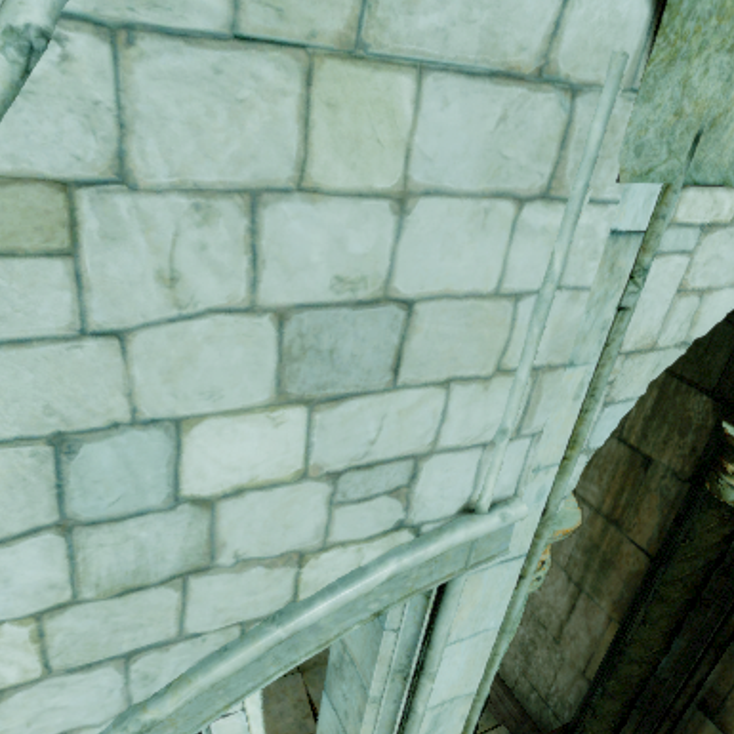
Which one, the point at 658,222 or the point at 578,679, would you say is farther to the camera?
the point at 578,679

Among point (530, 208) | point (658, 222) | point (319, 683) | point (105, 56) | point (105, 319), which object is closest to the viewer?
point (105, 56)

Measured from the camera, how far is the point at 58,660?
1.82 m

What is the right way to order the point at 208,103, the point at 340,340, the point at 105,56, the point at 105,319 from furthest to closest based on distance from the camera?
the point at 340,340, the point at 105,319, the point at 208,103, the point at 105,56

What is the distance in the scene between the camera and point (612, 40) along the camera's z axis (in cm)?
171

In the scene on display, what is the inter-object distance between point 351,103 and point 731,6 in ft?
3.96

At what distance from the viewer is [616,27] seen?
66.7 inches

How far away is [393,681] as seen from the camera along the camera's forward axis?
3.11m

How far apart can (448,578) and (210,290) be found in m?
1.68

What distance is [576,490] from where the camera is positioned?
6578 millimetres

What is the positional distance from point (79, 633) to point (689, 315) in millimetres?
2515

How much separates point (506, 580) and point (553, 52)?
2207mm

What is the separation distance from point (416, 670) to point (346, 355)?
200 centimetres

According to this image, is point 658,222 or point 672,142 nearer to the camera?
point 672,142

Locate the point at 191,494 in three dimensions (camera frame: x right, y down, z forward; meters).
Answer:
(-0.52, 0.38, 1.76)

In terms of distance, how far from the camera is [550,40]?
5.35ft

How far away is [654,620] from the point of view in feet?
17.0

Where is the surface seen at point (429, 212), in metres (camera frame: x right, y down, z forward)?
(0.17, -0.42, 1.69)

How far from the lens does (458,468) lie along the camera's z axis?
228 centimetres

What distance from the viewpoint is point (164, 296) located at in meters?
1.45

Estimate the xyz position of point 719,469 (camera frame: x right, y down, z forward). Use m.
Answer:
(2.61, 0.78, 4.58)

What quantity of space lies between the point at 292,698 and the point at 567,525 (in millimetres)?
5746

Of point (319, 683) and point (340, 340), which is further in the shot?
point (319, 683)
